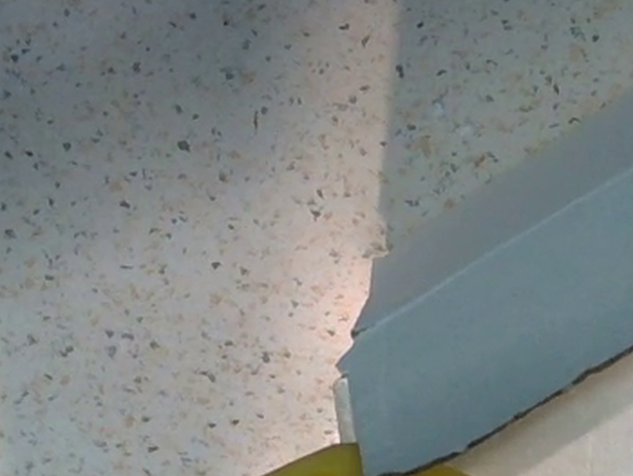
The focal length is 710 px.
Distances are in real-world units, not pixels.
A straight line from pixel (185,352) to pixel (337,301) would be 5 cm long.
By my estimate, pixel (207,393) is 24 cm from the camera.
For pixel (434,456) versus pixel (185,352), the deeper object is pixel (185,352).
